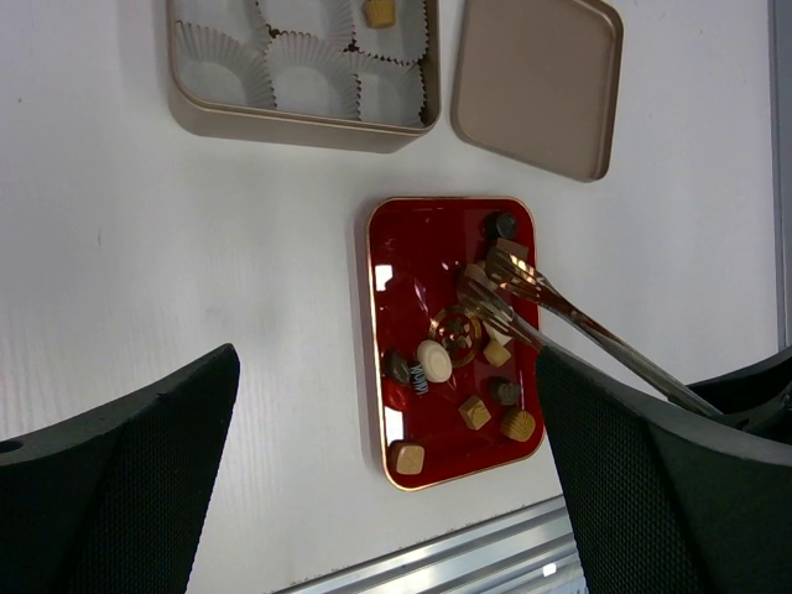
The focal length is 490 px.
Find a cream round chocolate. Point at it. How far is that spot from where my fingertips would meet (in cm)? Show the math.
Where the fingertips would meet: at (386, 359), depth ≈ 14.9 cm
Cream round chocolate: at (433, 358), depth ≈ 40.7 cm
Forward = object depth − fingertip depth = 40.7 − 14.9 = 25.8 cm
Right of the fingertips ≈ 3.4 cm
Down from the fingertips ≈ 3.1 cm
Distance = √(forward² + right² + down²) = √(25.8² + 3.4² + 3.1²) = 26.2 cm
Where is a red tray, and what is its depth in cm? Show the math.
Location: (425, 240)
Opposite edges: (448, 198), (462, 476)
Span in the image = √((462 − 448)² + (476 − 198)²) = 278 px
True span ≈ 24.0 cm
Depth = focal length × true span ÷ span in the image = 490 × 24.0 ÷ 278 = 42.3 cm
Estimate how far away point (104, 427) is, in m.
0.086
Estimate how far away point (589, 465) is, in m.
0.110
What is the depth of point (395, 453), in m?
0.399
